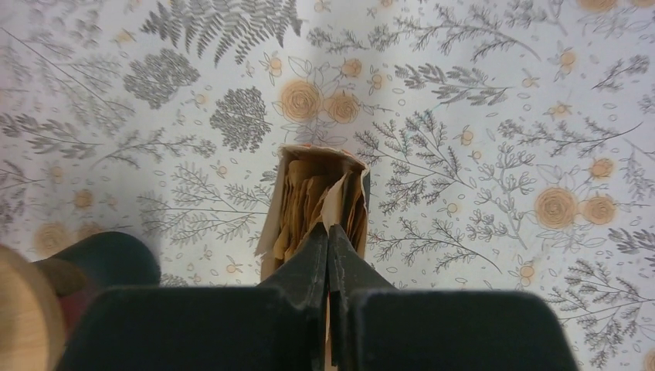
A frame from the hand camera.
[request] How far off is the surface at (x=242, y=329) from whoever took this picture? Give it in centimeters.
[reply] Approx. 3.1 cm
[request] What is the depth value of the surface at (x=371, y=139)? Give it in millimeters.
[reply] Approx. 317 mm
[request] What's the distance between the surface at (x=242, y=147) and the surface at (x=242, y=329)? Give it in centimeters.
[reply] Approx. 30.6 cm
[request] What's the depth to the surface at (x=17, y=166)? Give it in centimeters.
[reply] Approx. 33.3 cm
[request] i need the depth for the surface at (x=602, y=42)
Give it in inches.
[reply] Approx. 12.0 in
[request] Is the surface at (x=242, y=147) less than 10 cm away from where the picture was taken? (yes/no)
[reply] No
